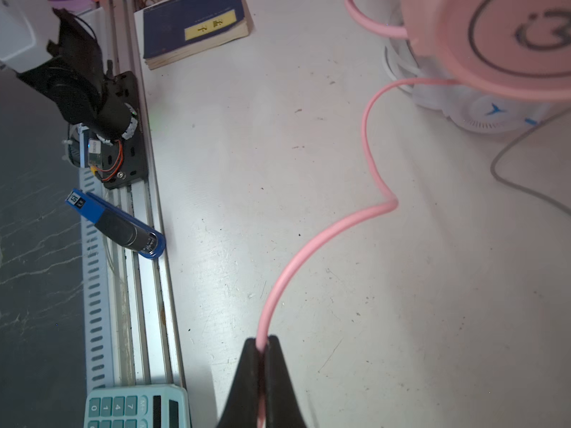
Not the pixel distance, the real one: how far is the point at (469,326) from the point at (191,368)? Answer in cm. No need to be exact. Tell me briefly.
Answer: Somewhere around 32 centimeters.
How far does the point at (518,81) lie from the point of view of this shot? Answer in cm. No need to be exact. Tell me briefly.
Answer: I'd estimate 12 centimeters.
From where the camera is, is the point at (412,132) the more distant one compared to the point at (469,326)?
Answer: yes
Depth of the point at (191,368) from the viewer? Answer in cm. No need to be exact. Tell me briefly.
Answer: Close to 28 centimeters.
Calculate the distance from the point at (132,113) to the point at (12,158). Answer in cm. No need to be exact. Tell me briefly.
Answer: They're about 25 centimeters apart.
